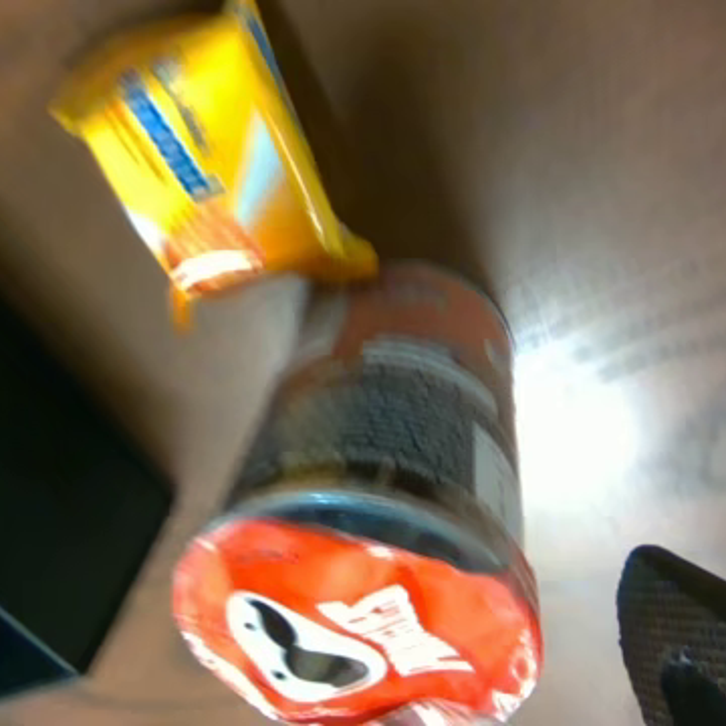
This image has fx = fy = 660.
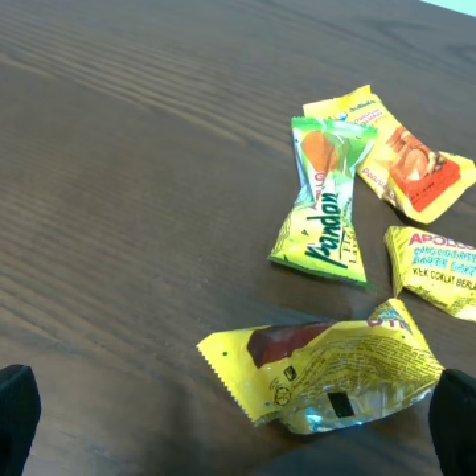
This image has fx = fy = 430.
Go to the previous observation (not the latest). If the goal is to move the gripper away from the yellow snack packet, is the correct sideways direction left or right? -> right
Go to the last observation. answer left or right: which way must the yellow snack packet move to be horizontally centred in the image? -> left
